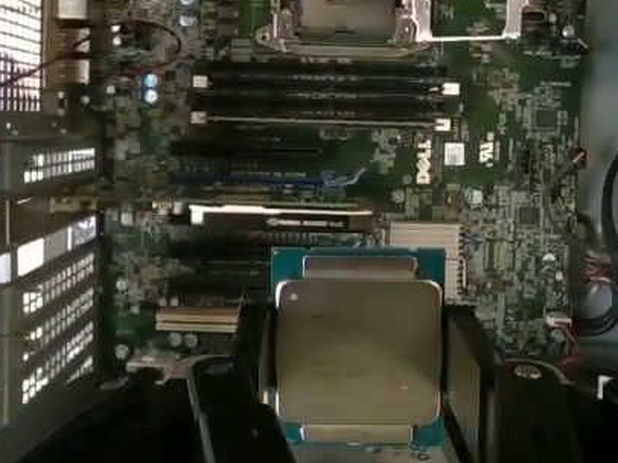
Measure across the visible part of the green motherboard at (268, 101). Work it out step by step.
Real size ~ 28.8 cm
Edge pixels: (96, 101), (579, 101)
Size in the image = 579 - 96 = 483 px
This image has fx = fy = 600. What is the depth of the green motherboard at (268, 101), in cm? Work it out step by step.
Depth = focal length * real size / size in the image = 600 * 28.8 / 483 = 35.8 cm
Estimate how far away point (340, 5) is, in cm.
35.4
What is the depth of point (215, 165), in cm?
35.9
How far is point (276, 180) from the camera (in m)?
0.359
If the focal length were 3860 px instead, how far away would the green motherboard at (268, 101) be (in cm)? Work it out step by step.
Depth = focal length * real size / size in the image = 3860 * 28.8 / 483 = 230.2 cm
